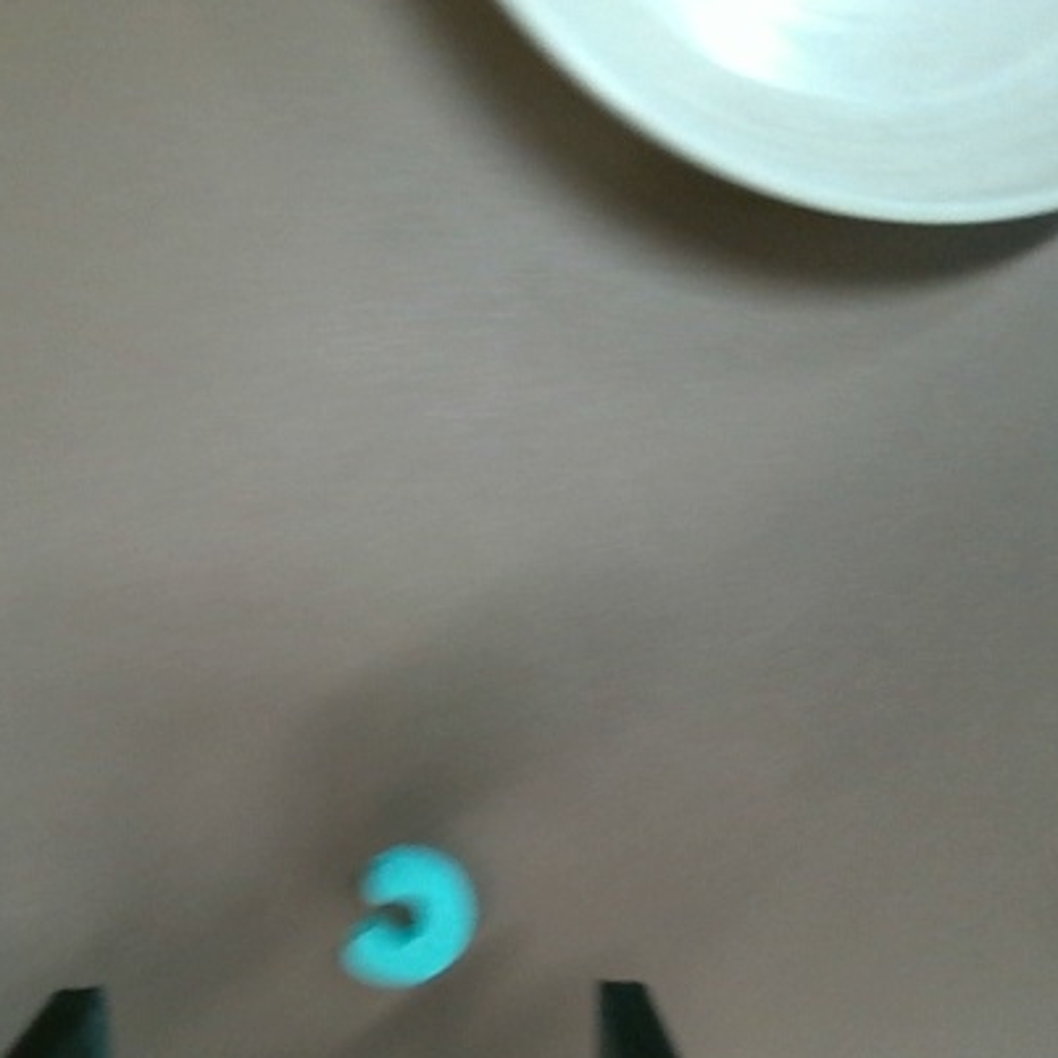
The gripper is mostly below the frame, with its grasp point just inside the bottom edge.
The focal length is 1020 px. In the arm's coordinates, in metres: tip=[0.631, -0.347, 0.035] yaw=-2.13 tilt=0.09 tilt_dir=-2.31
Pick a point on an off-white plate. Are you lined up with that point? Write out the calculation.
Off-white plate: pixel (875, 106)
Going straight down, the gripper lands at: (350, 929)
Gap right in the image: about 0.111 m
Gap up in the image: about 0.162 m
Image right, in the arm's axes = (cos(yaw), sin(yaw)) = (cos(-2.13), sin(-2.13)) = (-0.531, -0.848)
Image up, in the arm's axes = (-sin(yaw), cos(yaw)) = (0.848, -0.531)
Move = gap right * image right + gap up * image up = 0.111 * (-0.531, -0.848) + 0.162 * (0.848, -0.531) = (0.078, -0.180) m
New position = tip + move = (0.631, -0.347) + (0.078, -0.180) = (0.709, -0.527) m
Length of the move = sqrt(0.078^2 + (-0.180)^2) = 0.196 m
Lined up (within 0.02 m)? 0.196 >= 0.02, so no
